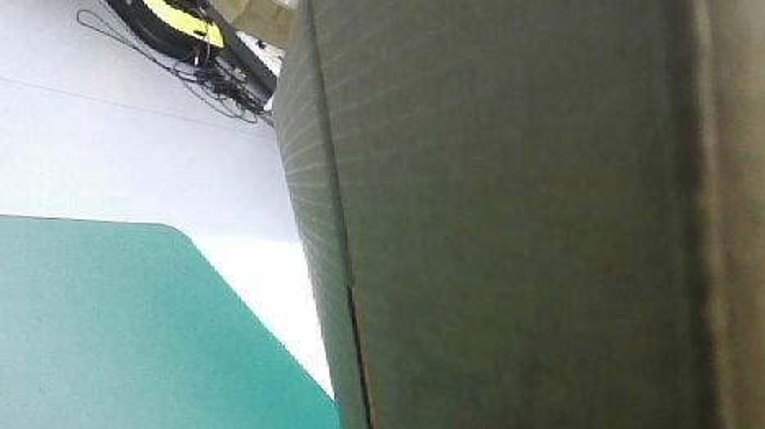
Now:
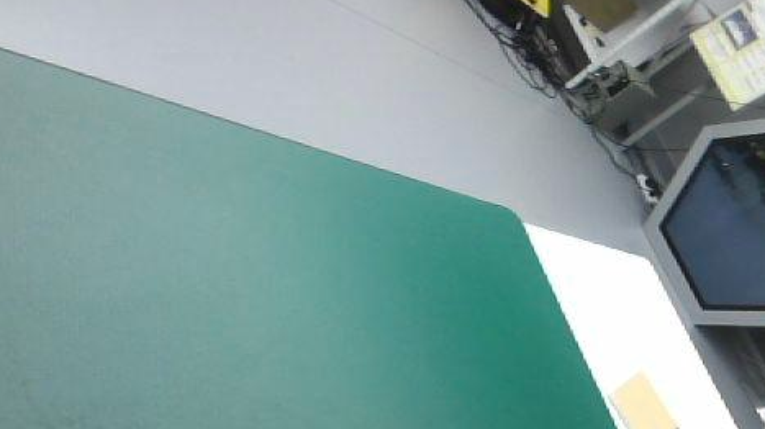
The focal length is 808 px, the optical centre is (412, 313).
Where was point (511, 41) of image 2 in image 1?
[194, 77]
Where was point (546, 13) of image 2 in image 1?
[220, 43]
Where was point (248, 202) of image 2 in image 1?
out of view
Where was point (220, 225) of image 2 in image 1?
out of view
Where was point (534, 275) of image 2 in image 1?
[210, 283]
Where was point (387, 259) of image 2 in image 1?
[4, 308]
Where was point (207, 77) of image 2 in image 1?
out of view
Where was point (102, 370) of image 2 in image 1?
out of view
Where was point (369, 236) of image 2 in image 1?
out of view
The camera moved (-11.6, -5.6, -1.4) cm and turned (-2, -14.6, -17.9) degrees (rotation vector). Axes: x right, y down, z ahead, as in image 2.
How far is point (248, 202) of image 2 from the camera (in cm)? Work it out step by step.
Same point in image 1: out of view, so can't triangulate
Estimated depth ≈ 65.6 cm
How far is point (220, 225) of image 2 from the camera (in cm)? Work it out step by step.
Same point in image 1: out of view, so can't triangulate
Estimated depth ≈ 61.8 cm
